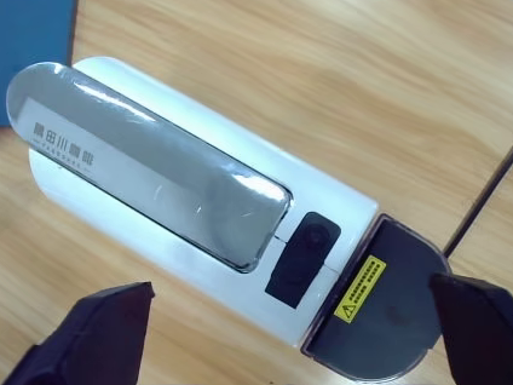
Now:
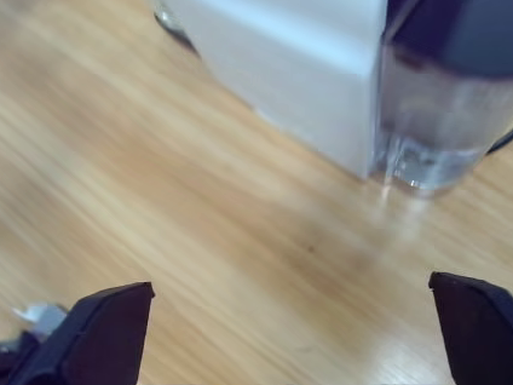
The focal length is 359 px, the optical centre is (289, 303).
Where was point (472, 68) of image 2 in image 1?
[353, 372]
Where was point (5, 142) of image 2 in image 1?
out of view
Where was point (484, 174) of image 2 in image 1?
hidden
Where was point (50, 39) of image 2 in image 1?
[21, 205]
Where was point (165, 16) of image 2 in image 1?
hidden
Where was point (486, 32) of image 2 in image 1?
[361, 349]
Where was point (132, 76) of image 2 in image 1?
[104, 243]
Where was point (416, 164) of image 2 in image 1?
hidden
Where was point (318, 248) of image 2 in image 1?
[274, 383]
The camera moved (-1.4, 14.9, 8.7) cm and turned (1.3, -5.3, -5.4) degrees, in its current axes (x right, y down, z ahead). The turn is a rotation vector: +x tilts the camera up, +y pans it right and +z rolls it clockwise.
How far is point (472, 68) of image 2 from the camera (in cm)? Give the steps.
Same point in image 1: (353, 372)
Lens distortion: small
Corrected for the turn = (353, 372) rotated by (-1.3, 5.3, 5.4) degrees = (381, 389)
Parallax in y = 389 − 68 = 321 px
Pixels from centre = 389 − 303 = 86 px
Depth = (focal length × move down − pixels from centre × move ahead) ÷ parallax = (359 × 14.9 − 86 × 8.7) ÷ 321 = (5349.1 − 748.2) ÷ 321 = 4600.9 ÷ 321 = 14.3 cm
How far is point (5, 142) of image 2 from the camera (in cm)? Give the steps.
Same point in image 1: out of view, so can't triangulate
Estimated depth ≈ 39.1 cm
